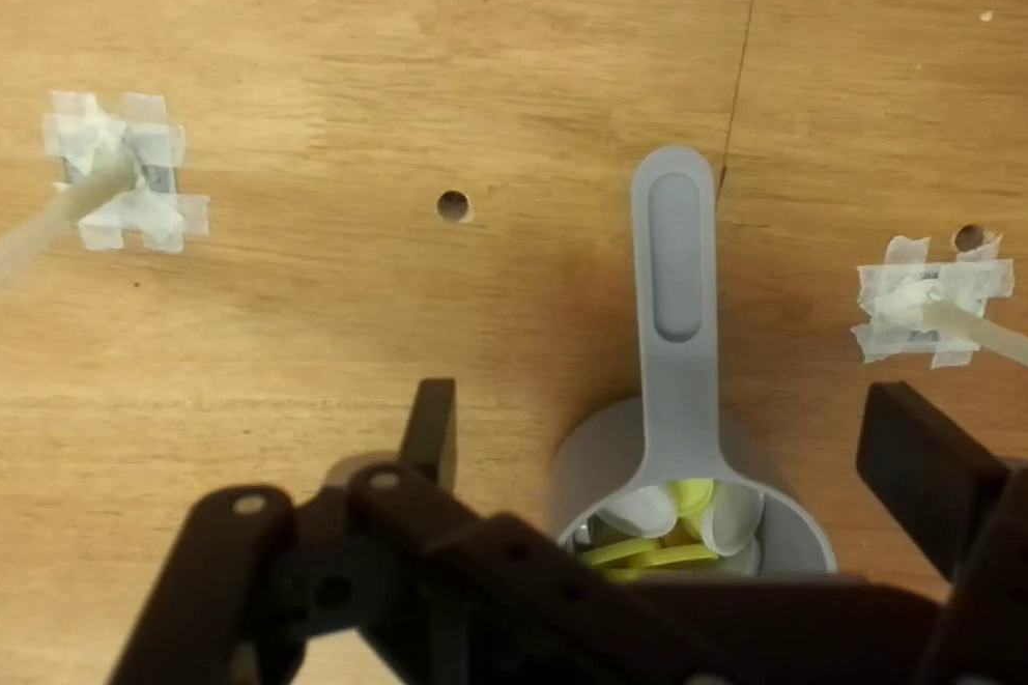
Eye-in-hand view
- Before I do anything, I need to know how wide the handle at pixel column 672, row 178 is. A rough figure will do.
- roughly 2 centimetres
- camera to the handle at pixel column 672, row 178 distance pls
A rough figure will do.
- roughly 17 centimetres
